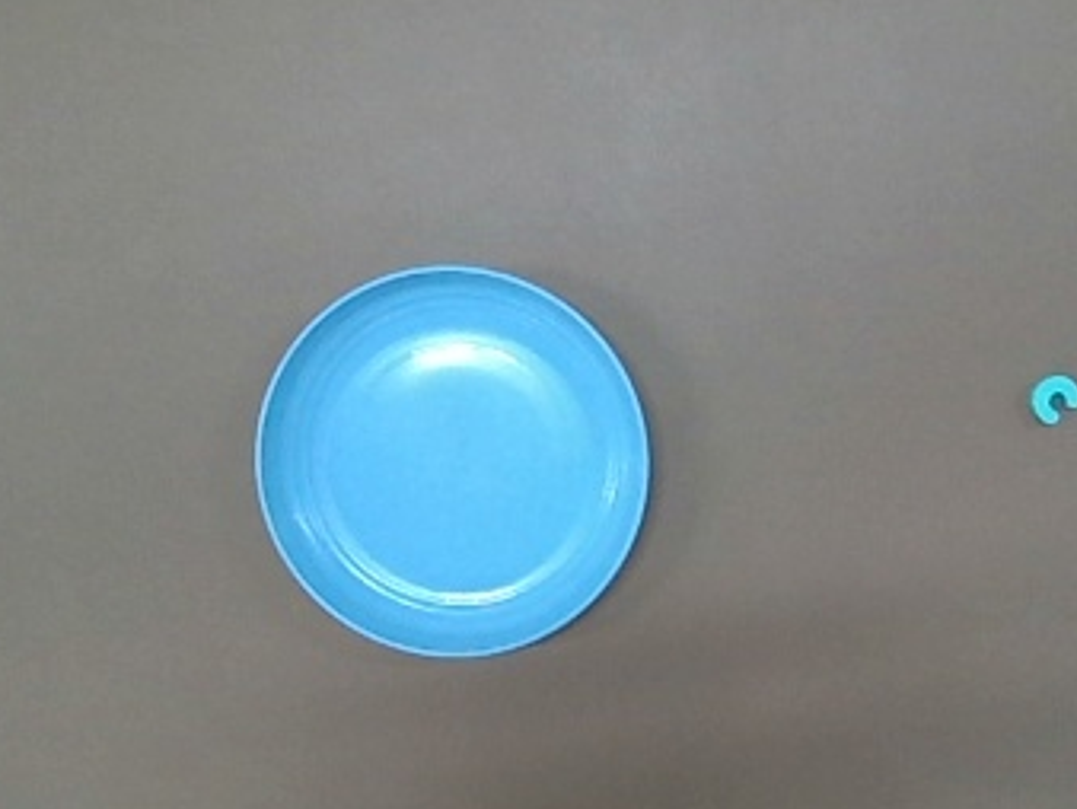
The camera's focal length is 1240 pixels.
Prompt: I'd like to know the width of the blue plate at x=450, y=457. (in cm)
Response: Around 20.1 centimetres

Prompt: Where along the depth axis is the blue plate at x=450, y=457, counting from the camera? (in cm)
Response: Around 63.7 centimetres

